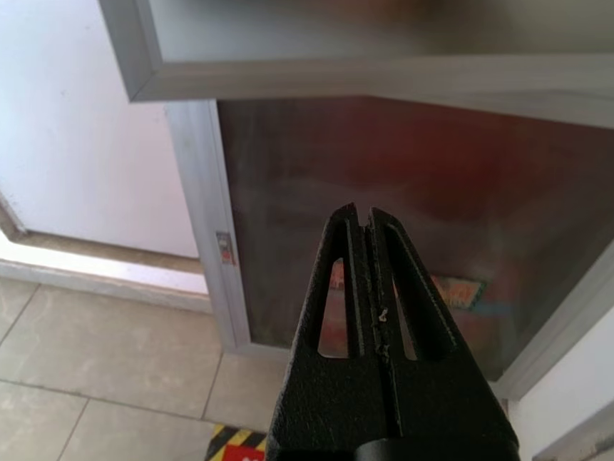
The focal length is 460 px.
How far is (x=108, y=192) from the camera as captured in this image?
1.064 meters

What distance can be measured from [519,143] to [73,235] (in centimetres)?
111.8

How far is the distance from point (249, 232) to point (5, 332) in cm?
93.7

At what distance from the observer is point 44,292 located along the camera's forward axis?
1349 millimetres

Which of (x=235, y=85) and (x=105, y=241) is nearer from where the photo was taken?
(x=235, y=85)

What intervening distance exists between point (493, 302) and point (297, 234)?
342 millimetres

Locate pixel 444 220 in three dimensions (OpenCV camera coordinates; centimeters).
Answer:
(19.1, -1.5, 63.4)

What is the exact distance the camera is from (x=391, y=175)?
0.594 meters

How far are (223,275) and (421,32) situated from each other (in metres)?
0.596

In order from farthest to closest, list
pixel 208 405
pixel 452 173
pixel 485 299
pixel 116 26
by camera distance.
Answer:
1. pixel 208 405
2. pixel 485 299
3. pixel 452 173
4. pixel 116 26

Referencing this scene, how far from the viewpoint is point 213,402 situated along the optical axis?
1.149 m

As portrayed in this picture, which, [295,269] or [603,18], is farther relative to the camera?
[295,269]

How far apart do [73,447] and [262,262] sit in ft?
2.336

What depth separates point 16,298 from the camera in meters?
1.330

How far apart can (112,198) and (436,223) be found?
2.533ft

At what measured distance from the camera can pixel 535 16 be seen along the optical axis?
0.344 m

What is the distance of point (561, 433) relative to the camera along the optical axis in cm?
79.5

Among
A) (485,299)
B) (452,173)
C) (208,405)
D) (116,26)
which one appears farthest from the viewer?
(208,405)

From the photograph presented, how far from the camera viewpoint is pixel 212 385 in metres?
1.176

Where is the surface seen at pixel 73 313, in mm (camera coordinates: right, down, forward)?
(-656, 234, 1308)

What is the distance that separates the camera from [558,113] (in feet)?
1.588

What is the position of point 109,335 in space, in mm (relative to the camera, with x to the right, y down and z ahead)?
(-541, 286, 1270)

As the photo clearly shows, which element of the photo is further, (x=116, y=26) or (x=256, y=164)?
(x=256, y=164)
